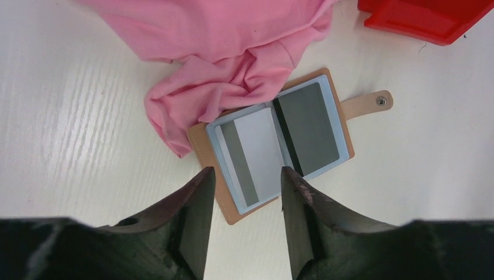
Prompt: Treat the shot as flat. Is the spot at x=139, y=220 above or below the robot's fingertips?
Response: below

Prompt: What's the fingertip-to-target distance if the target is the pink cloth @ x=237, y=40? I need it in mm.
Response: 119mm

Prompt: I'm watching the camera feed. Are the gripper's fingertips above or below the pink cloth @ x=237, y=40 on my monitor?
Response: below

